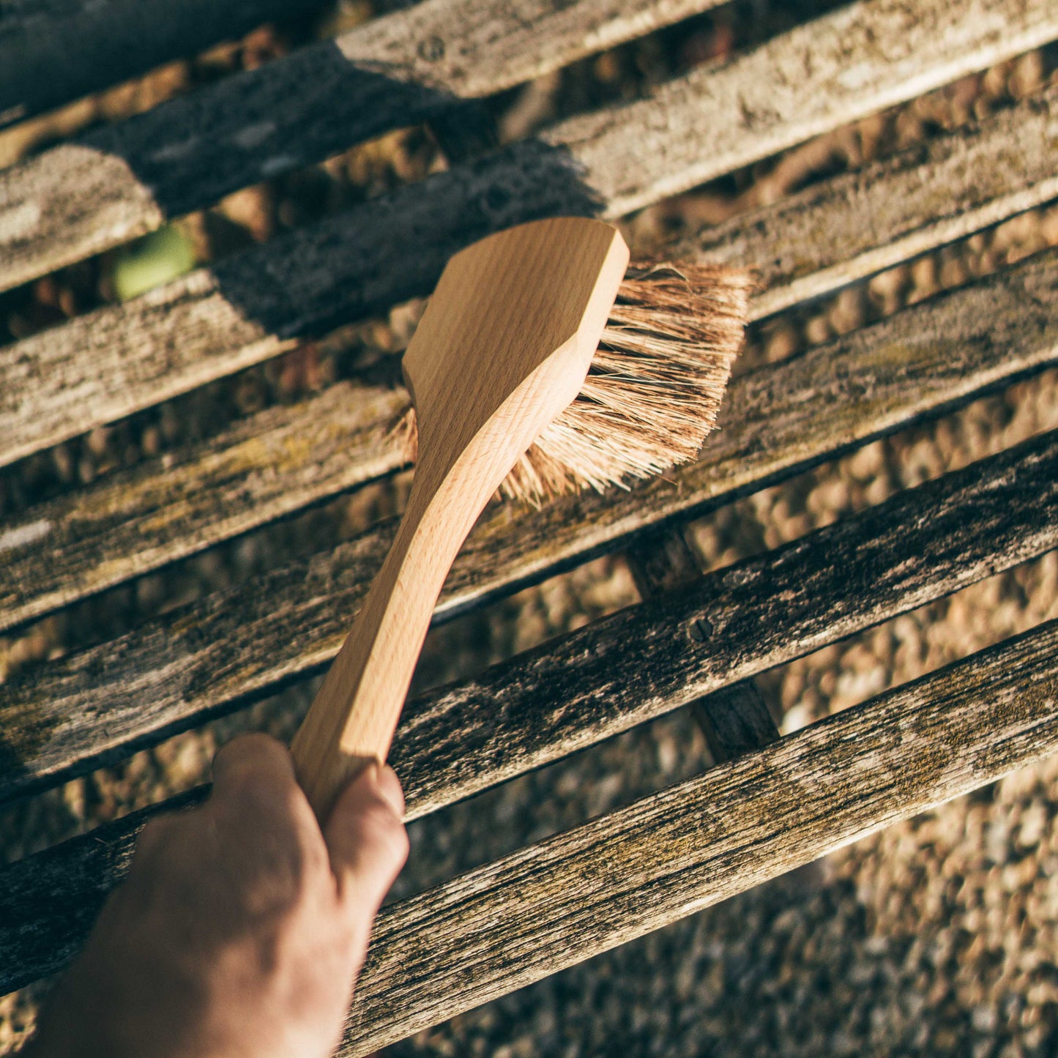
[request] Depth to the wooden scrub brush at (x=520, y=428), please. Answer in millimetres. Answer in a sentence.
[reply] The wooden scrub brush at (x=520, y=428) appears at a camera distance of 360mm.
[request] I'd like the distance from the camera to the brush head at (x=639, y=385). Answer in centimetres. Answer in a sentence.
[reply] The camera sees the brush head at (x=639, y=385) at a depth of 39cm.
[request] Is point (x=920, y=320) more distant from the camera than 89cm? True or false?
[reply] False.
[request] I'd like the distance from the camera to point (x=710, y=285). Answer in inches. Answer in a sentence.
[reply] From where the picture was taken, point (x=710, y=285) is about 16in away.
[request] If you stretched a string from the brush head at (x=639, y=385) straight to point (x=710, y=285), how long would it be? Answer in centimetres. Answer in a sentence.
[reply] The actual distance between the brush head at (x=639, y=385) and point (x=710, y=285) is close to 4cm.
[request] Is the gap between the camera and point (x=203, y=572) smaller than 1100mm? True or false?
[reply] True.
